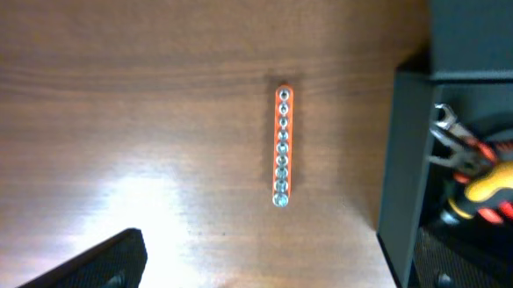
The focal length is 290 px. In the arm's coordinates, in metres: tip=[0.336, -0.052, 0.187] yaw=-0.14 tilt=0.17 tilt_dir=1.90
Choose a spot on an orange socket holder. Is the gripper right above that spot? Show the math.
Orange socket holder: pixel (282, 194)
Going straight down, the gripper lands at: (296, 116)
Offset right in the picture ≈ -0.011 m
Offset up in the picture ≈ -0.077 m
Picture right, in the arm's axes = (cos(yaw), sin(yaw)) = (cos(-0.14), sin(-0.14)) = (0.990, -0.140)
Picture up, in the arm's axes = (-sin(yaw), cos(yaw)) = (0.140, 0.990)
Move = offset right * picture right + offset up * picture up = -0.011 * (0.990, -0.140) + (-0.077) * (0.140, 0.990) = (-0.022, -0.075) m
New position = tip + move = (0.336, -0.052) + (-0.022, -0.075) = (0.314, -0.127) m
Distance to move = sqrt((-0.022)^2 + (-0.075)^2) = 0.078 m
Lined up (within 0.02 m)? 0.078 >= 0.02, so no
